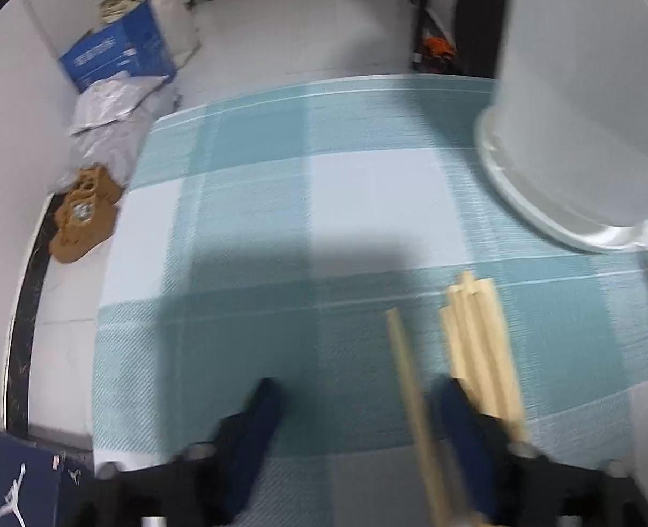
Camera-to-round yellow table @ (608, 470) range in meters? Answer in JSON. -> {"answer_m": null}
How far away from the viewer does the single loose chopstick sit in meters? Answer in JSON. -> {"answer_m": 0.115}
which one closer to camera, pixel (375, 79) or pixel (554, 231)? Answer in JSON. -> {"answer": "pixel (554, 231)"}
Camera-to-pixel (163, 140) range in meters? Answer in JSON. -> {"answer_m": 0.201}
